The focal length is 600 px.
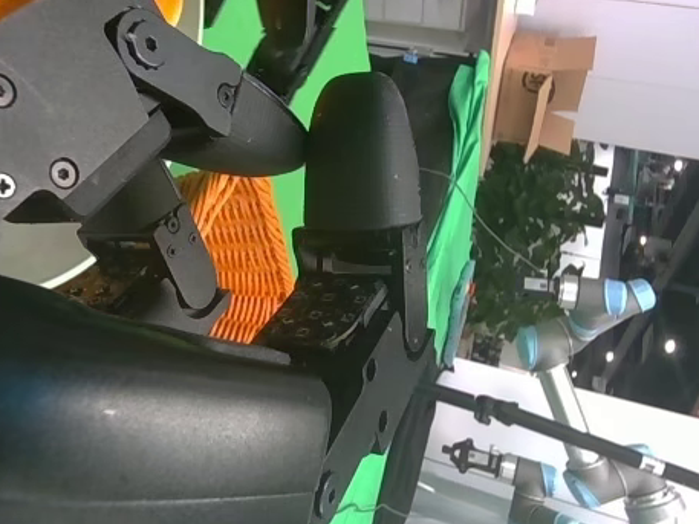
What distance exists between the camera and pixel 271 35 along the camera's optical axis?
27.2 cm

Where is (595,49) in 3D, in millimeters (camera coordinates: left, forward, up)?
(-1002, 2408, 868)

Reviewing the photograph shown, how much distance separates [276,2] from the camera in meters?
0.26

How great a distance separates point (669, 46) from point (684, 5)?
6.74 inches

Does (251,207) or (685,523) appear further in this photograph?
(685,523)

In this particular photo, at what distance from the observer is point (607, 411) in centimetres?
191.8

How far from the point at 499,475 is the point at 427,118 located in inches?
34.55

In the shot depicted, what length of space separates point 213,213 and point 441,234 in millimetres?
864

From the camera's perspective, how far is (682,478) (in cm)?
81.6

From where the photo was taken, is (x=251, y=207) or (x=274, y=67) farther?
(x=251, y=207)

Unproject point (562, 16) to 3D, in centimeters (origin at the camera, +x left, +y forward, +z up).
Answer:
(-84.7, 235.0, 98.4)

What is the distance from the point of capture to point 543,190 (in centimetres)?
442.1

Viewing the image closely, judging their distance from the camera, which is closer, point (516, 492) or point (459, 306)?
point (516, 492)

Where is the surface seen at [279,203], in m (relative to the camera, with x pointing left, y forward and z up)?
(0.073, 0.615, 0.060)

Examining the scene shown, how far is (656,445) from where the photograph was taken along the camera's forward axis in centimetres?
183.4

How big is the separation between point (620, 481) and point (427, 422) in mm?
603

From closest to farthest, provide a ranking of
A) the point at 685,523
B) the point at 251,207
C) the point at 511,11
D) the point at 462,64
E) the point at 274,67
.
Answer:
the point at 274,67, the point at 251,207, the point at 462,64, the point at 685,523, the point at 511,11

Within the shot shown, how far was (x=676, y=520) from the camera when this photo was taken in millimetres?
1552

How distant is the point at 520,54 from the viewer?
2.37 m

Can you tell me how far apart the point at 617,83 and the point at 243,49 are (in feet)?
7.99

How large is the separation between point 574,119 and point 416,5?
0.86m

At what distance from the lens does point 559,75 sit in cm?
234.7

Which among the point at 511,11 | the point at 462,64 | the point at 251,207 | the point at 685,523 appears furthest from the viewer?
the point at 511,11
